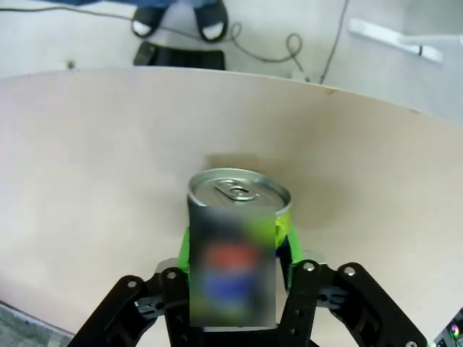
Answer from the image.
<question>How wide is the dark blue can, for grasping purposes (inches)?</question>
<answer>I'd say 1.4 inches.</answer>
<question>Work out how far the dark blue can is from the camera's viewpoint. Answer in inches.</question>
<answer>Depth: 4.2 inches.</answer>
